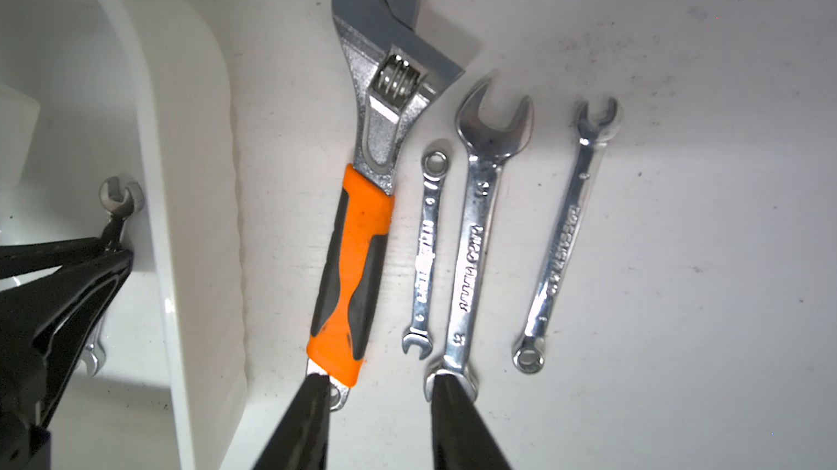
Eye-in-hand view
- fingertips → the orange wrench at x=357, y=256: 6cm
